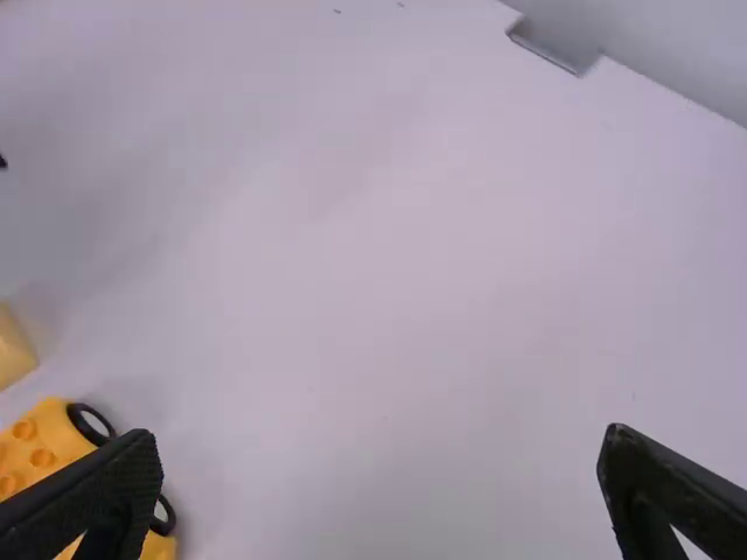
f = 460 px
If the gripper pulled the car near (x=58, y=432) sideways toward itself, which way would the car near (x=58, y=432) slide, right or left, from the camera's view? Format: JSON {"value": "right"}
Judged from the camera's view, is the sentence 'the light yellow block near (x=19, y=361) is not on the gripper's right' false or true? Format: JSON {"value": "true"}
If the car near (x=58, y=432) were pushed sideways toward the image's nearest edge, would it go left or right? Format: JSON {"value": "left"}
